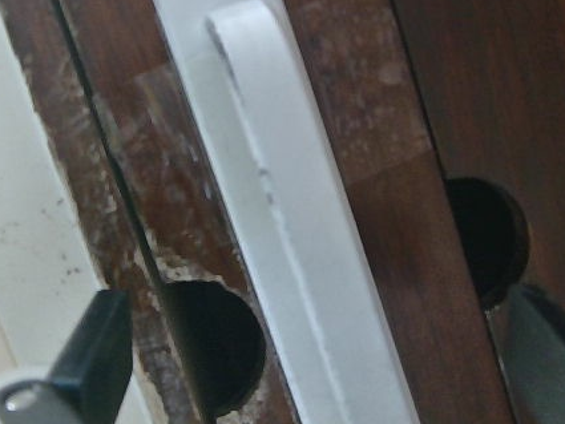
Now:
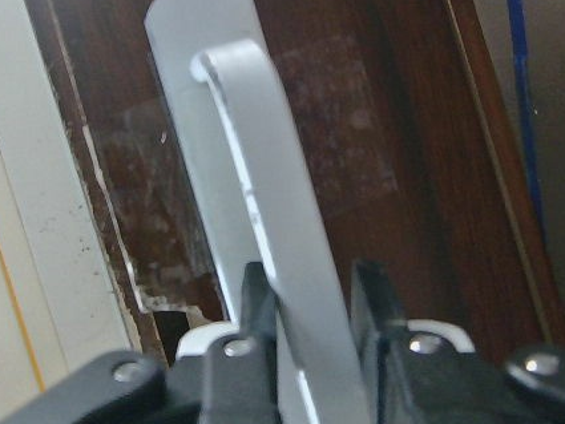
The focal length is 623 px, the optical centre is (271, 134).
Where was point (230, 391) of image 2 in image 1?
on the gripper
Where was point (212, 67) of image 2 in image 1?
moved
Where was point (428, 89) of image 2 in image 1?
out of view
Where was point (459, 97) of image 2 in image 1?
out of view
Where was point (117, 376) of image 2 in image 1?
on the gripper
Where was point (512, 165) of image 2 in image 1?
out of view
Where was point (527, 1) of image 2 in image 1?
out of view
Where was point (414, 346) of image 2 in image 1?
on the gripper
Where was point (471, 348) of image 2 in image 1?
on the gripper
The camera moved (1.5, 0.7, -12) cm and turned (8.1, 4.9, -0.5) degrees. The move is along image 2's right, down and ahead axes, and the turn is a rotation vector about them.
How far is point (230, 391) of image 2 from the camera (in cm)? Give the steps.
In image 1: it moves with the camera, so can't triangulate
Depth ≈ 9.2 cm
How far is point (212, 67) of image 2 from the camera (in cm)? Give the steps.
In image 1: it moved, so can't triangulate
Depth ≈ 13.5 cm
